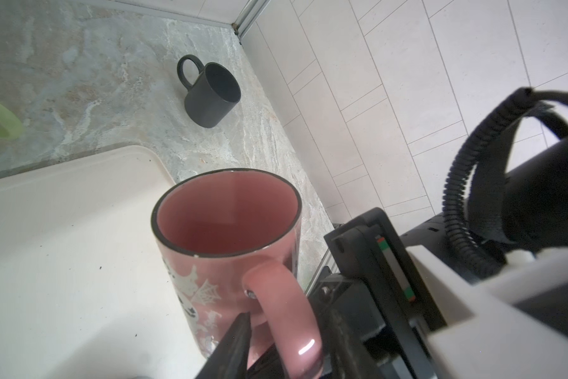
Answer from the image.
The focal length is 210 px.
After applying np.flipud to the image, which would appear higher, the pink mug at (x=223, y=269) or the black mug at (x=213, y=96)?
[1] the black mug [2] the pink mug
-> [2]
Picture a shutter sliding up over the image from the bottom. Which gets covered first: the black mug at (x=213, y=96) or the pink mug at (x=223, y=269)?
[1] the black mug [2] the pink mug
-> [2]
